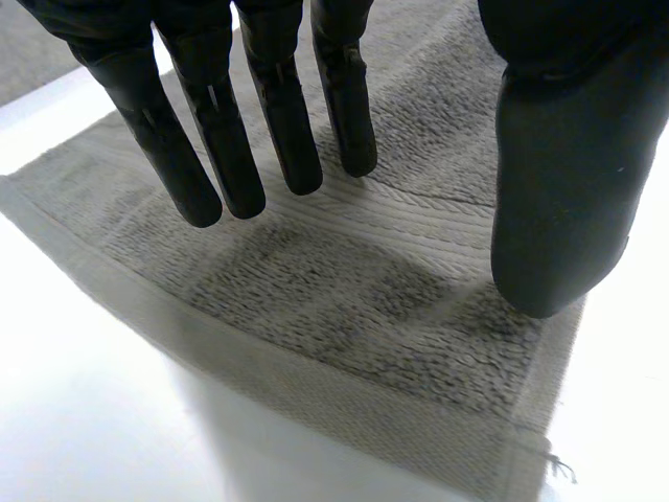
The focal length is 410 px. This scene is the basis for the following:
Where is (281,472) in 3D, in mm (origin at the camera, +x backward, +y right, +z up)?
(-112, -15, -60)

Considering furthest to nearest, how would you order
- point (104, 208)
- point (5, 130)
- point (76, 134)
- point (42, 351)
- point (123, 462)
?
point (5, 130) → point (76, 134) → point (104, 208) → point (42, 351) → point (123, 462)

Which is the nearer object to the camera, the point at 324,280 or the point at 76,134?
the point at 324,280

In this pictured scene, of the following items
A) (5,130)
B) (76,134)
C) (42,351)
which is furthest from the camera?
(5,130)

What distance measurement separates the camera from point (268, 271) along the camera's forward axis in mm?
164

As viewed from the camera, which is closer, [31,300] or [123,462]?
[123,462]

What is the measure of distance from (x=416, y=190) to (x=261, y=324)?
3.28 inches

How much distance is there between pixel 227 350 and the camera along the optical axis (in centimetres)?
14.2

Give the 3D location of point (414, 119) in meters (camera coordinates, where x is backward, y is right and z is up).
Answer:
(-0.202, 0.039, 0.066)

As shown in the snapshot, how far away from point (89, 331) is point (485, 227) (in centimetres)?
16.3

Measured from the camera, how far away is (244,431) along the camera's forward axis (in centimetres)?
12.2

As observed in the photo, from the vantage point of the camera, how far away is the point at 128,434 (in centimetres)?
13.2

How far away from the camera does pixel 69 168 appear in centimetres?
29.0

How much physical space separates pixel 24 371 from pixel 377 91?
0.212 m

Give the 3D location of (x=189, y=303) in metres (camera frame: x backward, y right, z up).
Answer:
(-0.163, -0.058, -0.020)

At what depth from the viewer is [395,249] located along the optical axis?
15.4 cm

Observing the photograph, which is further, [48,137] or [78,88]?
[78,88]

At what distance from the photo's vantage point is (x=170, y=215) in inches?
8.22

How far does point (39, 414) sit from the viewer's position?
0.146m

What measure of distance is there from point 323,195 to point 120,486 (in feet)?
0.428

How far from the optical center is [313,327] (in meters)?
0.138

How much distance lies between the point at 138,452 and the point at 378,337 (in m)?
0.083

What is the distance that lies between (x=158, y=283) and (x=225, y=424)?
0.077 metres
